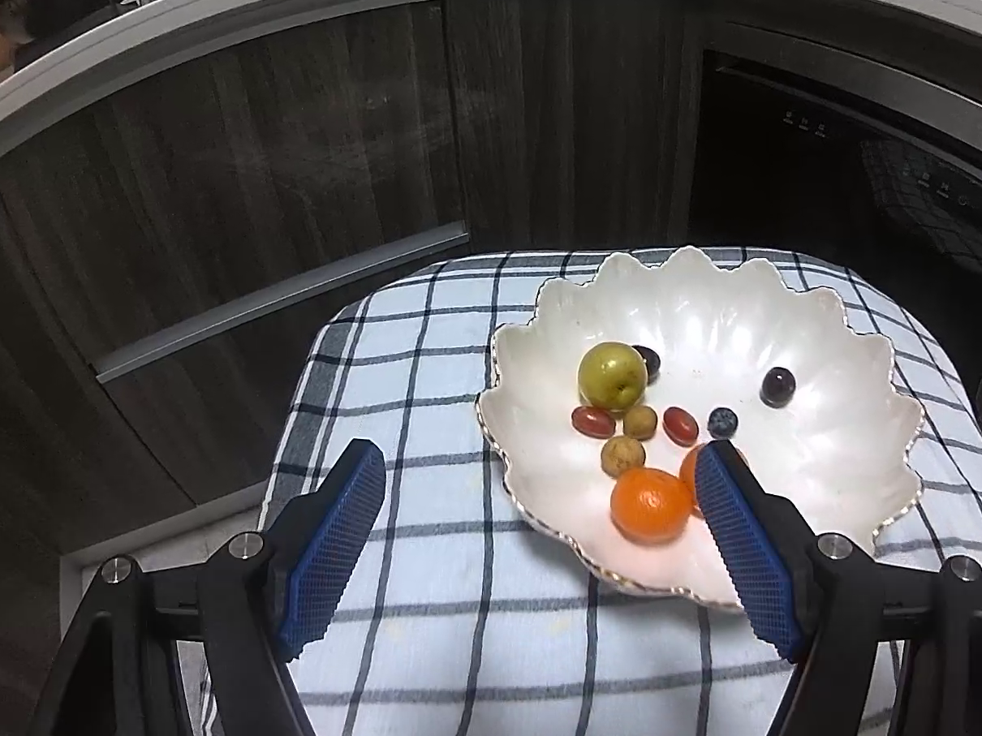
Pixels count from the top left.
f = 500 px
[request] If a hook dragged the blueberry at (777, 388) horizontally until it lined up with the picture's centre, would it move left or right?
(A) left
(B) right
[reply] A
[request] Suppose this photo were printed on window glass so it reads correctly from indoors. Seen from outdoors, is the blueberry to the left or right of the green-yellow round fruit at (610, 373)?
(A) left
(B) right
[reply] A
